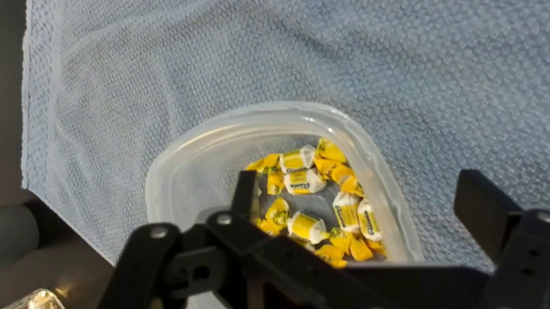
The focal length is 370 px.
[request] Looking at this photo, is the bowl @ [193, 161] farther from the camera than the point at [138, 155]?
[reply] No.
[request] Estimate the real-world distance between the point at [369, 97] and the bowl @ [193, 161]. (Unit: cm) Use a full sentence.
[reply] The straight-line distance between the point at [369, 97] and the bowl @ [193, 161] is 13.2 cm.
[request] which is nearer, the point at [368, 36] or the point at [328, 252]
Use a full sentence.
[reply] Out of the point at [368, 36] and the point at [328, 252], closest to the camera is the point at [368, 36].
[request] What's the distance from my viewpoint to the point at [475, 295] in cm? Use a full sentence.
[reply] The estimated depth of the point at [475, 295] from the camera is 8.5 cm.
